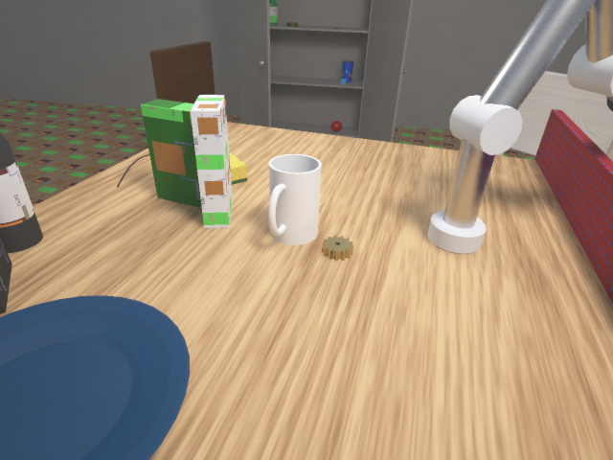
The point at (23, 317) and the gear at (337, 248): which of them is farther from the lens? Reply in plain English.

The gear at (337, 248) is deeper.

Please determine whether the point at (325, 374) is closer to the camera than the box at (213, 159). (yes/no)

Yes

Depth reading at the mug at (294, 198)? Reply in plain English.

Approximately 0.532 m.

Say the depth of the point at (399, 451). Reply in plain English.

The point at (399, 451) sits about 0.317 m away.

I'd like to know which is nearer the camera: the point at (488, 209) or the point at (36, 186). Reply in plain English.

The point at (488, 209).

How far is the point at (506, 240) from me, looking through this camera? Reply in plain English.

It's 0.601 m away.

Measure the gear at (337, 248) to the mug at (294, 198), straight line. Reply in plain English.

approx 0.090 m

